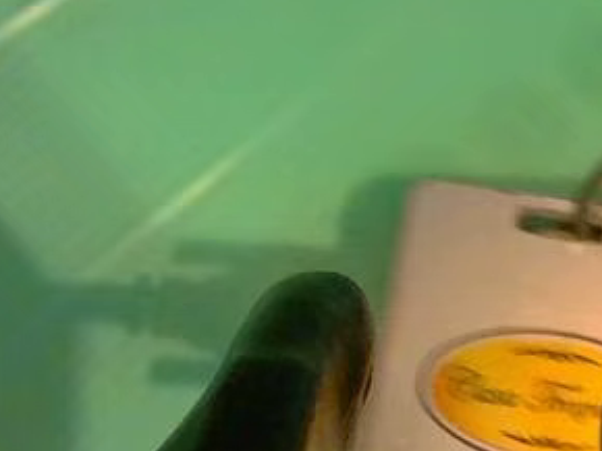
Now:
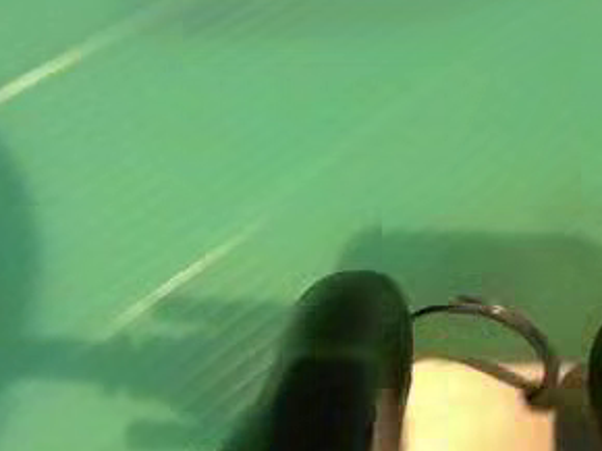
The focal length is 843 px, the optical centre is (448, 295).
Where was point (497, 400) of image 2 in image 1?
moved
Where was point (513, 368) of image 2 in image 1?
moved
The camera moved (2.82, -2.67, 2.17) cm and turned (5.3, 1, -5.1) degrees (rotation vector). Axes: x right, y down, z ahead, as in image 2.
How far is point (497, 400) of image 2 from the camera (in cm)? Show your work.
Match in image 1: it moved, so can't triangulate
Depth by eye ≈ 12.4 cm
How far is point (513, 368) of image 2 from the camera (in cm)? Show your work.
Match in image 1: it moved, so can't triangulate
Depth by eye ≈ 12.9 cm
